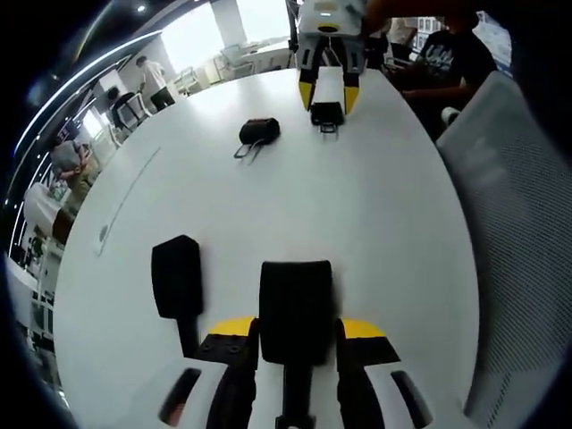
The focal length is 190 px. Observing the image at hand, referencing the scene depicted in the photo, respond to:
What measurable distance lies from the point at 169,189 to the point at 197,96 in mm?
563

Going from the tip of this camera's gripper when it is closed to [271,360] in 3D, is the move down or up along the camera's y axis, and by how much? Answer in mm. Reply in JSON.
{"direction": "down", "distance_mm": 34}

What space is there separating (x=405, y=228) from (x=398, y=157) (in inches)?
4.21

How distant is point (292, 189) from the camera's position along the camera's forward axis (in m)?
0.21

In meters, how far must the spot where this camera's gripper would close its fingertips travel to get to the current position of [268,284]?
0.03

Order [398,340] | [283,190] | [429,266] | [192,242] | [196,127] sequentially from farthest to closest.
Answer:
[196,127] > [283,190] > [192,242] > [429,266] > [398,340]

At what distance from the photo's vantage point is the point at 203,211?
0.22 m

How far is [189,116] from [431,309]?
65.2 cm

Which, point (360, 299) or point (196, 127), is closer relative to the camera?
point (360, 299)

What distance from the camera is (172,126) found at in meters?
0.41

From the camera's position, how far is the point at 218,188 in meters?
0.23

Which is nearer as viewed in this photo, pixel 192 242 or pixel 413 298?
pixel 413 298

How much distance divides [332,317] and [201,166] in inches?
10.86

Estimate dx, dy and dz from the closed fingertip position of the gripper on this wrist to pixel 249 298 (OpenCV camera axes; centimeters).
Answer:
(-4.3, 0.4, 4.1)

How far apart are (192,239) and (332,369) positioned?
0.18 metres

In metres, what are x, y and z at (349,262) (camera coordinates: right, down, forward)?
(0.049, 0.030, 0.159)

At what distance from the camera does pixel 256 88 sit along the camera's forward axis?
1.370ft

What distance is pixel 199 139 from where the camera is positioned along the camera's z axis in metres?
0.32

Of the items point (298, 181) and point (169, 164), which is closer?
point (298, 181)

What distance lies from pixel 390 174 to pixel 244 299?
208 millimetres

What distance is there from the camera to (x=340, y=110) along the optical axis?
0.24m

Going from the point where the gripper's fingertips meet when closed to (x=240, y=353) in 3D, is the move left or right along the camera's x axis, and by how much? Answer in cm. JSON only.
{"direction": "left", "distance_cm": 2.6}

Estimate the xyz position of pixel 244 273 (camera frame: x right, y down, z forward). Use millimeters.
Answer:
(-46, 43, 169)

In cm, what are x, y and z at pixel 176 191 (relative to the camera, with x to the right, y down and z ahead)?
(-18.1, -5.6, 24.8)

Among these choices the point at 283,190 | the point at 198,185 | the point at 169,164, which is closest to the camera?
the point at 283,190

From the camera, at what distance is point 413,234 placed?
0.16 meters

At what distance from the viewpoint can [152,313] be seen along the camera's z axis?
0.523 ft
